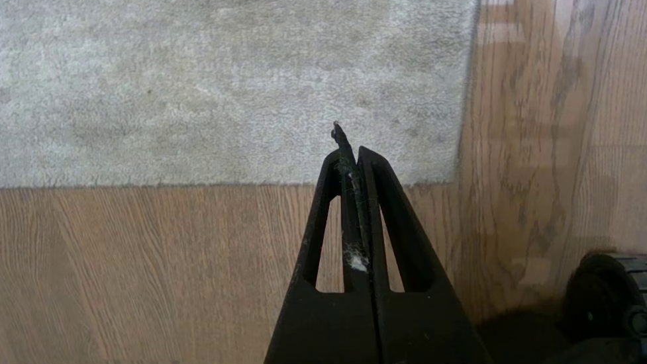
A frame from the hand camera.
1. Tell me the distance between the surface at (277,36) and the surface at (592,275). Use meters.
0.454 meters
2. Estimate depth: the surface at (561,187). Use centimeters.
51.1 centimeters
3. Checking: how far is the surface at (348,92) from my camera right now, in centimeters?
45.5 centimeters
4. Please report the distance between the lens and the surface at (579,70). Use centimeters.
45.7 centimeters
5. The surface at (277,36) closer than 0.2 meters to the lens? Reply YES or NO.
NO
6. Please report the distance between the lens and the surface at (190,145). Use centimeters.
48.5 centimeters
